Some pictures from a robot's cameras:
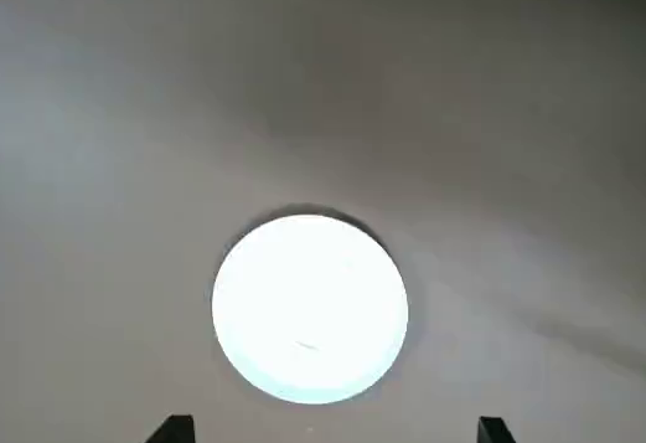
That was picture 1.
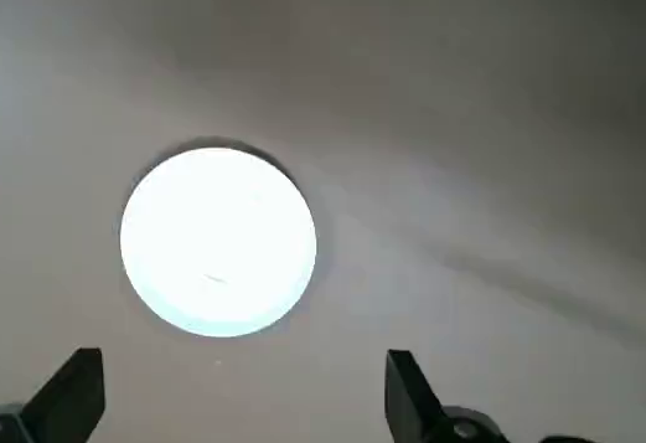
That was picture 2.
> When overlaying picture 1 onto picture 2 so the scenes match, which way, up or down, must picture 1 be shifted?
up
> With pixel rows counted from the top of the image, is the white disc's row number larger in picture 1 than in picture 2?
yes
